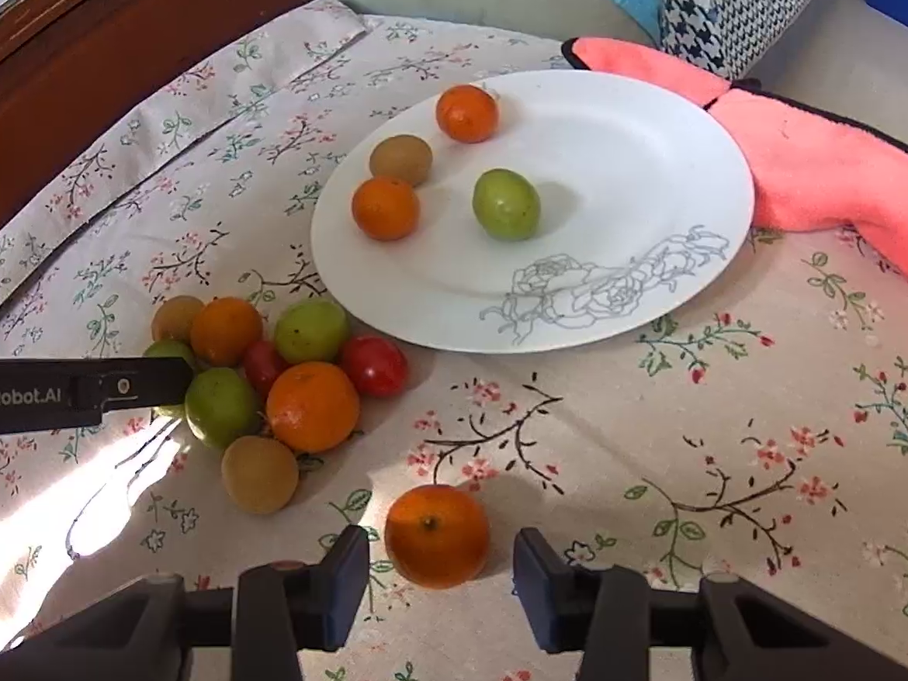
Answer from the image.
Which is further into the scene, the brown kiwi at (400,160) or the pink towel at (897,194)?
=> brown kiwi
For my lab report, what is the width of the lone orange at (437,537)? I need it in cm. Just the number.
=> 2.8
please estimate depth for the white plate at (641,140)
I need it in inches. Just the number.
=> 10.0
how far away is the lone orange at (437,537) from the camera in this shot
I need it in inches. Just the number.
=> 5.7
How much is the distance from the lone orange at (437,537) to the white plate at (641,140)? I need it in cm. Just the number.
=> 22.4
